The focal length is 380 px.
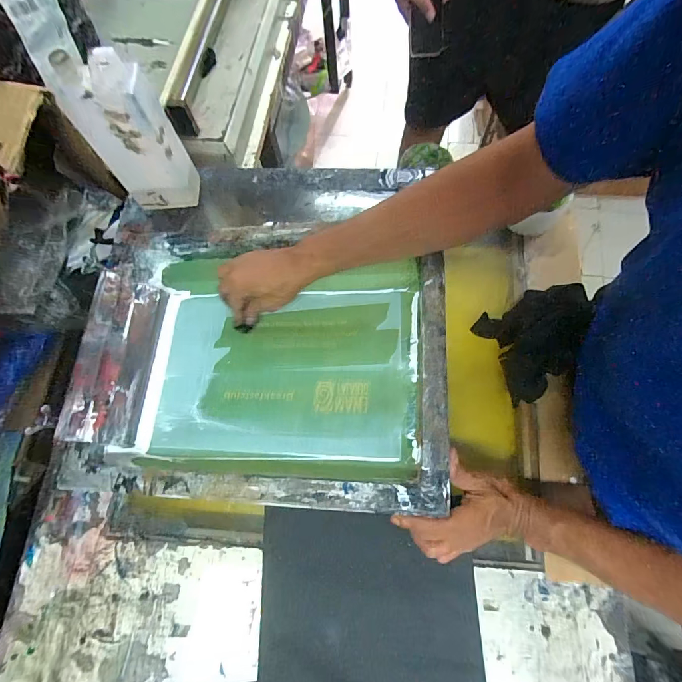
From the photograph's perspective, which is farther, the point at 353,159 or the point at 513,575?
the point at 353,159

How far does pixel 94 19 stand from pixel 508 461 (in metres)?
1.154

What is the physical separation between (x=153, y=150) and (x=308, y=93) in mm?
1125

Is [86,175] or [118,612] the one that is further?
[86,175]

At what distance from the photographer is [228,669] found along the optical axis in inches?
16.35

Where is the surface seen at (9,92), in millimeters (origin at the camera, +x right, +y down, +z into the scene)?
(-492, -369, 568)

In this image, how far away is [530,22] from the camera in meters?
0.783

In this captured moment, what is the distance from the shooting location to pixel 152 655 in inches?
16.54

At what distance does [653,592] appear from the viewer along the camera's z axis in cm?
31.2

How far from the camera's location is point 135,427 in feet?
1.562

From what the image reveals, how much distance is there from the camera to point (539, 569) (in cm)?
43.1

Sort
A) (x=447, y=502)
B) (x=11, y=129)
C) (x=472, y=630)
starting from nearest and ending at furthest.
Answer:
(x=447, y=502)
(x=472, y=630)
(x=11, y=129)

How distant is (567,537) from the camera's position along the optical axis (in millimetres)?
372

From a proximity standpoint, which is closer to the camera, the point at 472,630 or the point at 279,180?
the point at 472,630

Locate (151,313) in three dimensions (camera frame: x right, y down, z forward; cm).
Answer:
(-25.8, -3.7, 51.5)

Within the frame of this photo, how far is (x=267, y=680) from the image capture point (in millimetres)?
407

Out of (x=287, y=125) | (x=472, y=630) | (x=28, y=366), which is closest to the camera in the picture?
(x=472, y=630)

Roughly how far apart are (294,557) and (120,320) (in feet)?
1.217

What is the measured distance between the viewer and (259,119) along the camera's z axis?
76.1 centimetres

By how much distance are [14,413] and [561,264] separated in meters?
0.931

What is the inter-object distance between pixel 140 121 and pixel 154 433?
39.2 centimetres

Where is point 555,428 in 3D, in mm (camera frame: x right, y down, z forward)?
(273, 112, 476)

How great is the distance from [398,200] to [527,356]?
26.5cm
